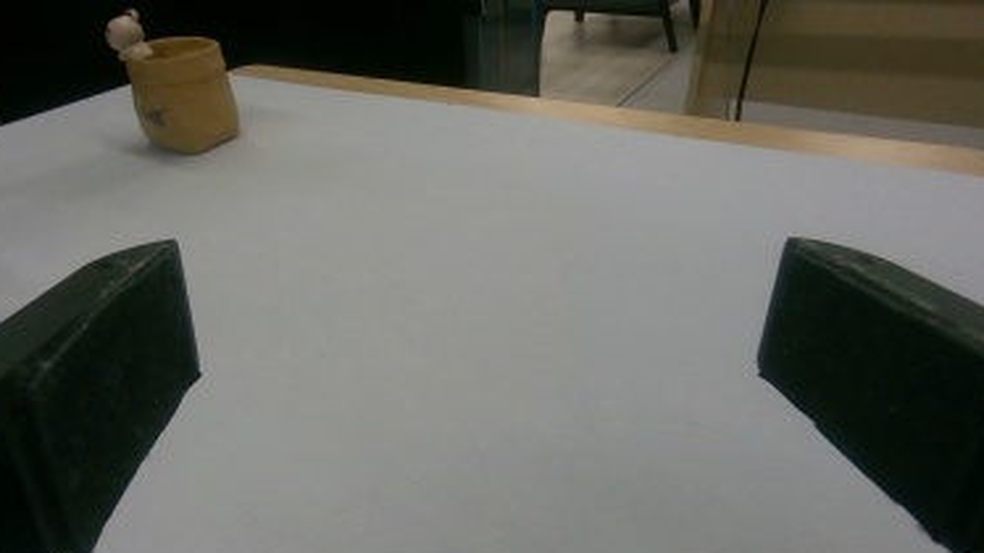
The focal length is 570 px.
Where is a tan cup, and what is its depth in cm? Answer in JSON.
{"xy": [180, 80], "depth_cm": 43.9}
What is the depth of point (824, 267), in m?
0.08
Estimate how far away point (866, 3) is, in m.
1.24
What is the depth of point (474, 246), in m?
0.32
